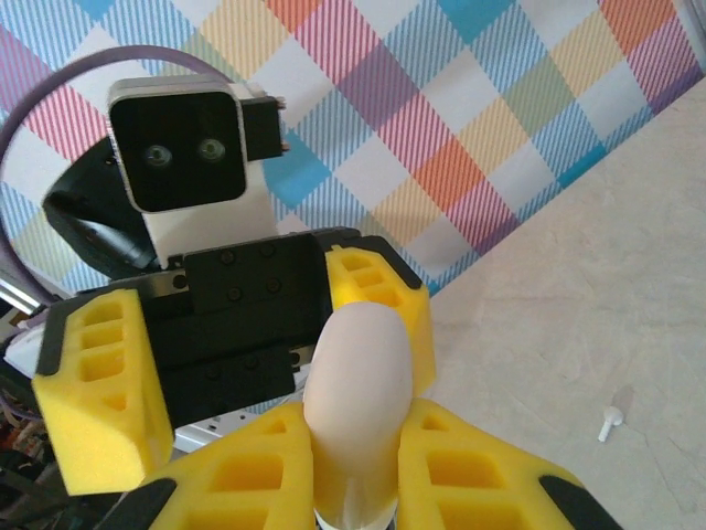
**Question:** What's the camera depth reading for the case at 359,353 in millimeters?
**Answer:** ~84 millimeters

**Question:** In this image, is the tiny white earbud at 609,422 over 500 millimeters away from the camera?
**Answer:** nope

**Question:** What distance is the spot at pixel 499,74 from the camera at in millimeters?
**Answer:** ~632 millimeters

